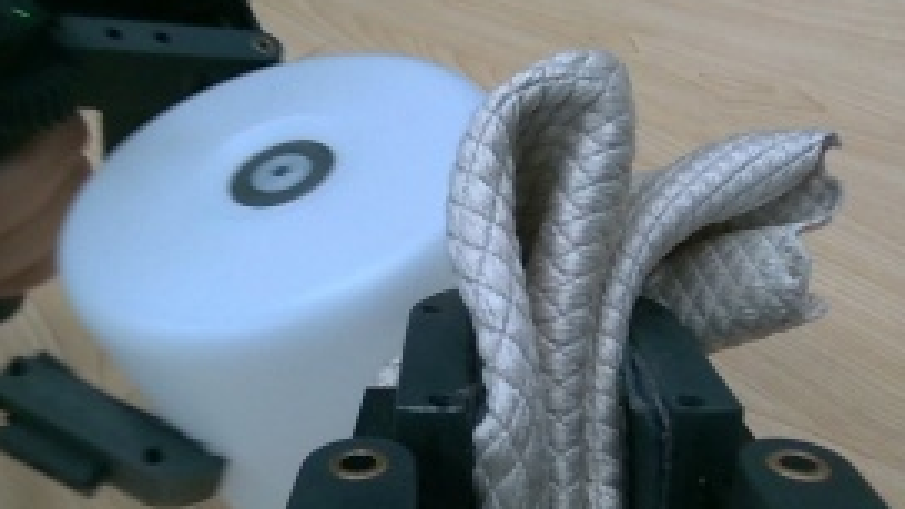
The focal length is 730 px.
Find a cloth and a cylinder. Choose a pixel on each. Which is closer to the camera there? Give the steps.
Cloth: at (567, 237), depth ≈ 8.4 cm
Cylinder: at (251, 267), depth ≈ 10.6 cm
Depths: 8.4 < 10.6
Closer to the camera: cloth
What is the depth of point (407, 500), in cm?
6.3
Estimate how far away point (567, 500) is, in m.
0.083
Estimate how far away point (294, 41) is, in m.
0.439
